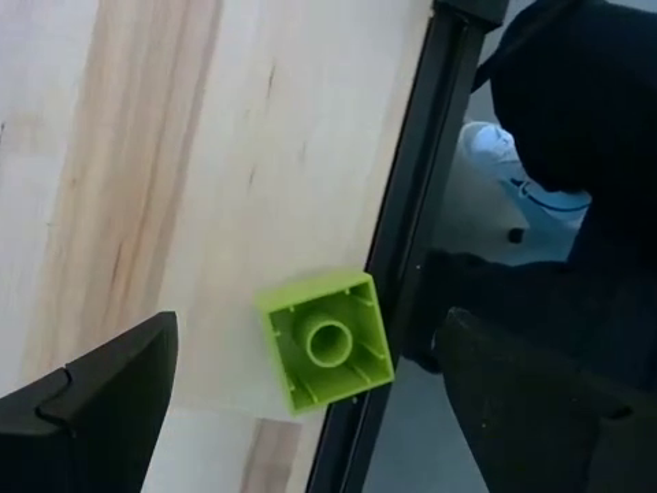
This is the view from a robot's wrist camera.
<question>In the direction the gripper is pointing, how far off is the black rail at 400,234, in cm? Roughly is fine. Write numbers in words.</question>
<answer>Five centimetres.</answer>
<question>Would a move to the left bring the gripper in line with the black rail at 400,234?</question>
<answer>Nope.</answer>
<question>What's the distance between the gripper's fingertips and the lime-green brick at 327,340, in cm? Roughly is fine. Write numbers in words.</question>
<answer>Two centimetres.</answer>
